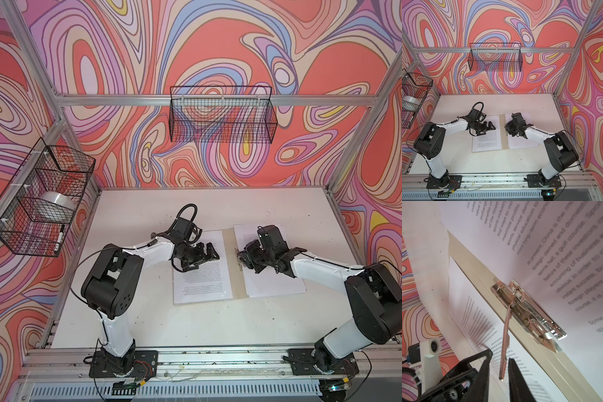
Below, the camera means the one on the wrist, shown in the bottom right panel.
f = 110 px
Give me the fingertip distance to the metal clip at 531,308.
About 0.062 metres

